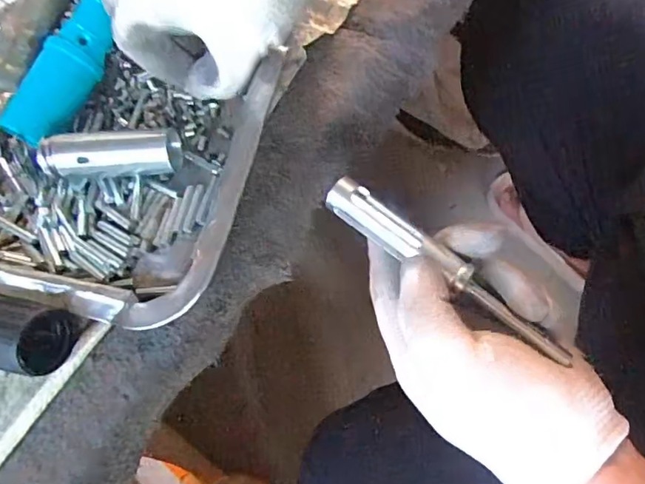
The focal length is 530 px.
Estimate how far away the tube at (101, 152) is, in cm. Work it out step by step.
Opposite edges: (37, 157), (181, 150)
True span ≈ 7.8 cm
Span in pixels = √((181 − 37)² + (157 − 150)²) = 144 px
Distance from the camera = focal length × true span ÷ span in pixels = 530 × 7.8 ÷ 144 = 28.7 cm
